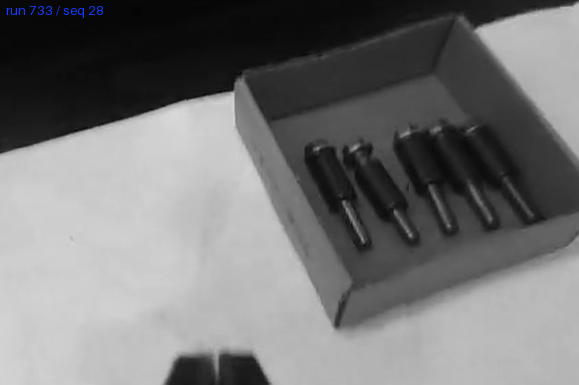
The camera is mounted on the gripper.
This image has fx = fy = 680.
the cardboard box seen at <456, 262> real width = 0.169 m
